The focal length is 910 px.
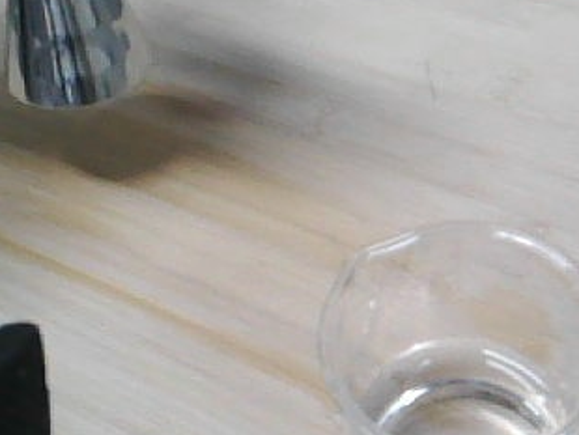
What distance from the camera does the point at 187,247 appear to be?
254 mm

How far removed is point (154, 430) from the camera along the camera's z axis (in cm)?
21.4

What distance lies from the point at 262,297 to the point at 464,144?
7.8 centimetres

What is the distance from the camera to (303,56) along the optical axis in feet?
1.008

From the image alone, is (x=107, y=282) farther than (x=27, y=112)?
No

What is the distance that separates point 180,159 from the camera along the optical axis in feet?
0.917

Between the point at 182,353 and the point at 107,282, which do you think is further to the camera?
the point at 107,282

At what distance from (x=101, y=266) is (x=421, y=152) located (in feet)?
0.312

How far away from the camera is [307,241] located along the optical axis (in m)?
0.249

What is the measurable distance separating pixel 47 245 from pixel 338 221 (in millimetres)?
80

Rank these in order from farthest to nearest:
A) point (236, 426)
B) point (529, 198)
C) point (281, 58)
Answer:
1. point (281, 58)
2. point (529, 198)
3. point (236, 426)

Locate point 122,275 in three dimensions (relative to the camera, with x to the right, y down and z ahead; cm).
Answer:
(-4.4, 1.5, 25.1)

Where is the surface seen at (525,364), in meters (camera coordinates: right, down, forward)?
(0.055, 0.034, 0.211)

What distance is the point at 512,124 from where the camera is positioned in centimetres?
27.2

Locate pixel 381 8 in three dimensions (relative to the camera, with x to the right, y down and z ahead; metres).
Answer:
(0.033, -0.075, 0.321)

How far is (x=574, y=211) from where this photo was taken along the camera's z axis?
0.244m

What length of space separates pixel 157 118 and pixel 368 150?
0.070 meters

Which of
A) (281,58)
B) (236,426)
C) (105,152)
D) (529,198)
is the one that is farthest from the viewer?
(281,58)

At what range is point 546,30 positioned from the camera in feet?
0.993

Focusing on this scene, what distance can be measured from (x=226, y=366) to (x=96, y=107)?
115 mm

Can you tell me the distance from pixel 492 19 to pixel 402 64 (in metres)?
0.040

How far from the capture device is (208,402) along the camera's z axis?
0.712ft

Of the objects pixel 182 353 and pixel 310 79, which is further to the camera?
pixel 310 79
